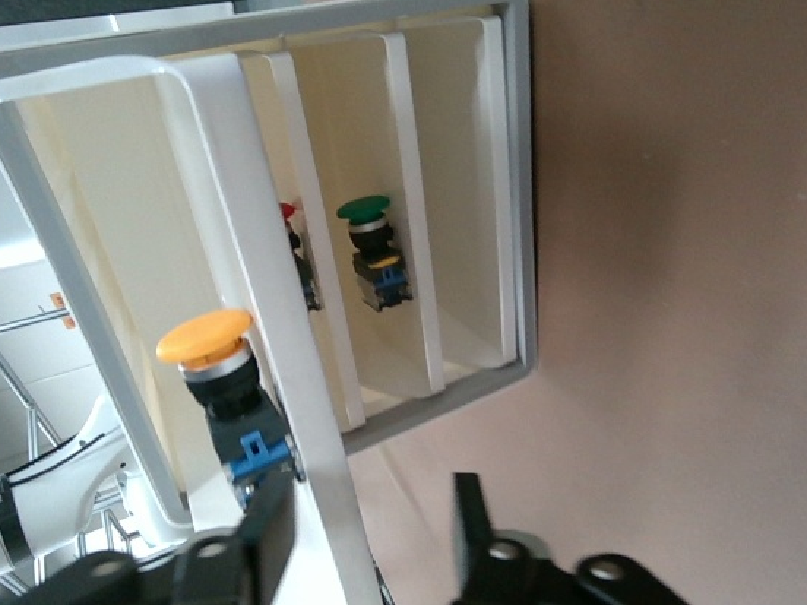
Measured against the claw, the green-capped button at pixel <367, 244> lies left.
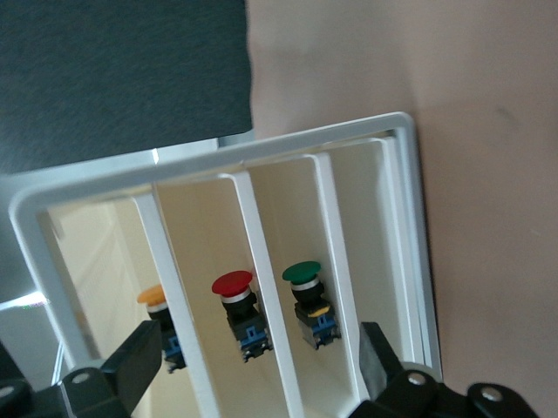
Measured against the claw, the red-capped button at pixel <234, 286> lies left.
